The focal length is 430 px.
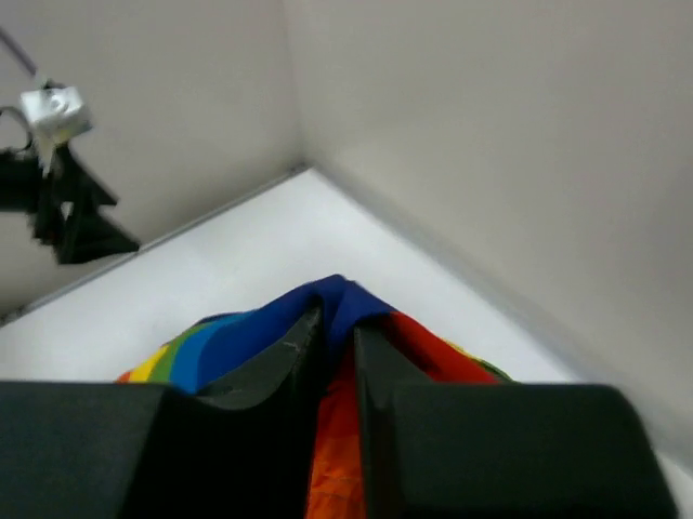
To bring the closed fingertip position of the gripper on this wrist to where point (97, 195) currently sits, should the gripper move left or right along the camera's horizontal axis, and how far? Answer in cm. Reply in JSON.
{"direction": "left", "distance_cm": 30.8}

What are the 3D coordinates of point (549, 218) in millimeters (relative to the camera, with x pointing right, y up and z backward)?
(256, 51, -558)

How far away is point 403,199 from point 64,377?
64.2 centimetres

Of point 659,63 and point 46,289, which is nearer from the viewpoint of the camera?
point 659,63

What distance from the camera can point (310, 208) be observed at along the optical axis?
918 mm

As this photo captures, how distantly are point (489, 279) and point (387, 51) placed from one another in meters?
0.401

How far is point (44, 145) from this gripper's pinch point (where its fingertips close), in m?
0.384

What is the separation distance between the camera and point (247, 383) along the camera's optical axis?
0.261 feet

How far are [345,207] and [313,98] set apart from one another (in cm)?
23.1

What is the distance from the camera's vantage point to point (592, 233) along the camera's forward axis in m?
0.515

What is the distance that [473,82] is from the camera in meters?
0.539

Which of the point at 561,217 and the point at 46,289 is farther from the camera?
the point at 46,289

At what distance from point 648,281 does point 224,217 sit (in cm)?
75.0

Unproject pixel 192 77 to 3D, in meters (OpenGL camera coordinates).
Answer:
(-0.292, 0.324, -0.759)

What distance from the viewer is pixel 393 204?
2.744 ft

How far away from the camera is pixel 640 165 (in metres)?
0.429

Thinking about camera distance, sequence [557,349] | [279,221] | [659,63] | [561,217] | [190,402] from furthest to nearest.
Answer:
1. [279,221]
2. [557,349]
3. [561,217]
4. [659,63]
5. [190,402]

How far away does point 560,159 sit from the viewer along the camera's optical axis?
0.499 metres

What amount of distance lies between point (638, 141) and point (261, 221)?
0.675 metres

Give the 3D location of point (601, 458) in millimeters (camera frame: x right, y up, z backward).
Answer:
(18, -15, -30)

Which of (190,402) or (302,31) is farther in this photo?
(302,31)

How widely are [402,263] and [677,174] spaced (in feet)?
1.557

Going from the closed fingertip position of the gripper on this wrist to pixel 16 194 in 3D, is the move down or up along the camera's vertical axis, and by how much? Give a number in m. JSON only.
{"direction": "up", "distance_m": 0.079}

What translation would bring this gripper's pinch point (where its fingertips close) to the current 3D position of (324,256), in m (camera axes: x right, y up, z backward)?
(-0.053, 0.021, -0.676)

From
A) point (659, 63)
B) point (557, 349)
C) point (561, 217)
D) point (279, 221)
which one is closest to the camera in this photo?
point (659, 63)

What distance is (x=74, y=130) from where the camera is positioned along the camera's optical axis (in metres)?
0.385

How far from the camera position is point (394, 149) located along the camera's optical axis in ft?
2.442
